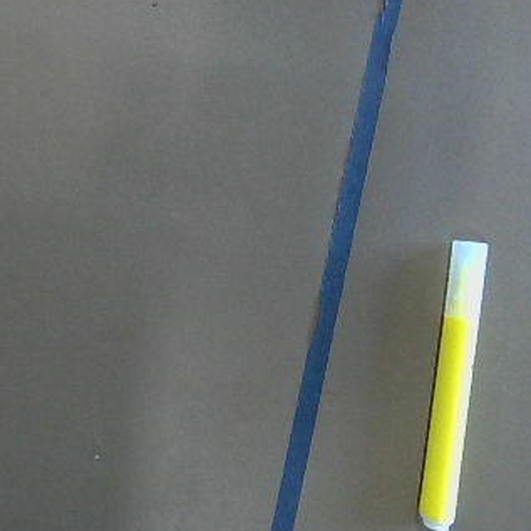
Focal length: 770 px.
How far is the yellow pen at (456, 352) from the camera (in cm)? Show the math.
Real size ≈ 13.3 cm
Opposite edges: (434, 530), (470, 241)
Size in the image = √((470 − 434)² + (530 − 241)²) = 291 px
Depth = focal length × real size ÷ size in the image = 770 × 13.3 ÷ 291 = 35.2 cm
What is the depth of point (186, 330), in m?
0.369
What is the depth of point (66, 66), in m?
0.374
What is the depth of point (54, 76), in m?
0.374
